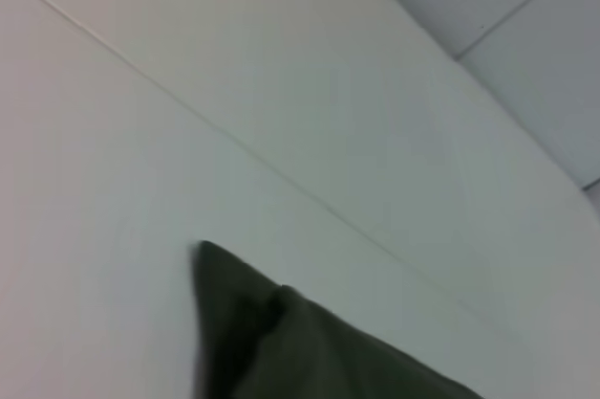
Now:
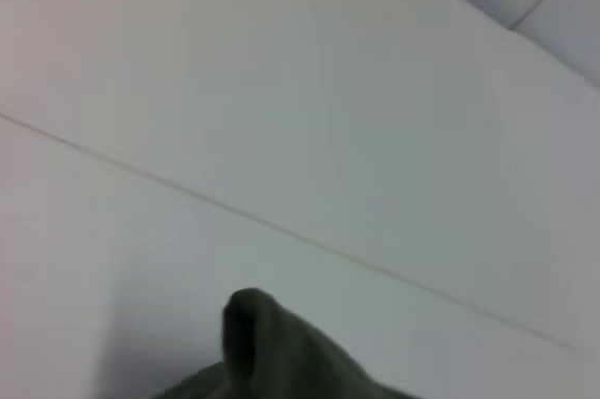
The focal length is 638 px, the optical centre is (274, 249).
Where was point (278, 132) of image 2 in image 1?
[211, 45]
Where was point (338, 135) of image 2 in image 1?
[274, 73]
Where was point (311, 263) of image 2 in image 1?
[229, 173]
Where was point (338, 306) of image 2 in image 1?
[253, 222]
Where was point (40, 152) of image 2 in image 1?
out of view
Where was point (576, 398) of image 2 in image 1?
[484, 382]
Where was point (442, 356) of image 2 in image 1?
[357, 304]
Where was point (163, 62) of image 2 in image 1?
out of view
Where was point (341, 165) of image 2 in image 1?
[274, 100]
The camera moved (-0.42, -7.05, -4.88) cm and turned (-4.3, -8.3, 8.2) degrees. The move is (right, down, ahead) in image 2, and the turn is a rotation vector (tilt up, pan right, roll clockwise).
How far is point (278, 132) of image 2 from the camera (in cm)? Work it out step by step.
Same point in image 1: (211, 45)
Lens distortion: small
Without the rotation = (211, 45) rotated by (4.3, 8.3, -8.2) degrees = (270, -3)
Parallax in y = -3 - 132 = -135 px
Pixels from centre = -3 - 249 = -252 px
Depth = (focal length * move down - pixels from centre * move ahead) / parallax = (638 * (-7.05) - (-252) * (-4.88)) / (-135) = (-4497.9 - 1229.76) / (-135) = -5727.66 / (-135) = 42.4 cm
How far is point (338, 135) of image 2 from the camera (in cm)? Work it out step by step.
Same point in image 1: (274, 73)
Lens distortion: small
Without the rotation = (274, 73) rotated by (4.3, 8.3, -8.2) degrees = (338, 14)
Parallax in y = 14 - 135 = -121 px
Pixels from centre = 14 - 249 = -235 px
Depth = (focal length * move down - pixels from centre * move ahead) / parallax = (638 * (-7.05) - (-235) * (-4.88)) / (-121) = (-4497.9 - 1146.8) / (-121) = -5644.7 / (-121) = 46.7 cm
